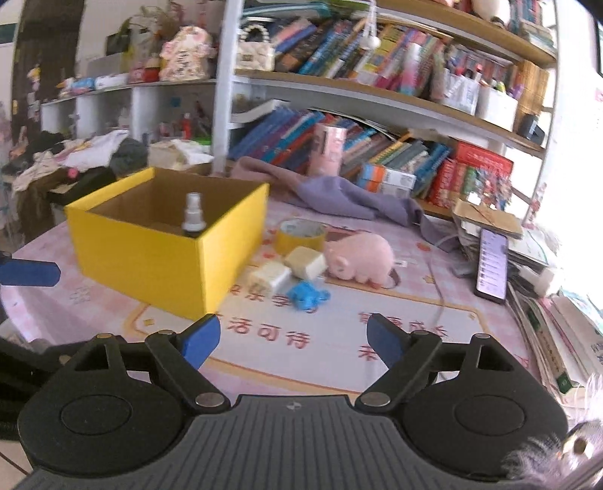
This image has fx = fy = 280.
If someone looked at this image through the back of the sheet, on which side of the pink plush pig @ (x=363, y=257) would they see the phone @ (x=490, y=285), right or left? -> left
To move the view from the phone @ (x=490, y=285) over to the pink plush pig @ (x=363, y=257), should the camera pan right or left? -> left
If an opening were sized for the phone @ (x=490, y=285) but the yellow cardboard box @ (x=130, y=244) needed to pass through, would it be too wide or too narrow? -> too narrow
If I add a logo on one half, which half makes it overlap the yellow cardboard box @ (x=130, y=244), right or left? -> left
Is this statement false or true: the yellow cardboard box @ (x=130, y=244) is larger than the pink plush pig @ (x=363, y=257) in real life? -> true
